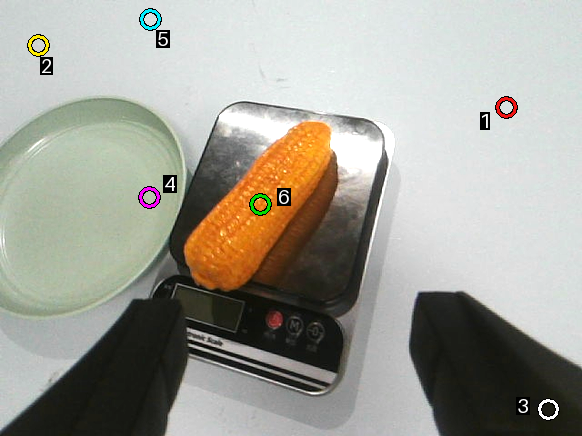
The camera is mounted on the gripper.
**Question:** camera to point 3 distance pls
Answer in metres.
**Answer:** 0.069 m

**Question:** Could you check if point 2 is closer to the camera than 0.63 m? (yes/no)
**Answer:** yes

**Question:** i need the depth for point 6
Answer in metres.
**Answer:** 0.283 m

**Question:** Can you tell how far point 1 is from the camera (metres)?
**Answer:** 0.363 m

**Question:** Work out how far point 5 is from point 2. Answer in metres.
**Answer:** 0.132 m

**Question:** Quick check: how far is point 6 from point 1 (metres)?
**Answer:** 0.223 m

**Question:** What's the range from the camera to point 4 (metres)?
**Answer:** 0.378 m

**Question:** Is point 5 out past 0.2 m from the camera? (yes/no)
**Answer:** yes

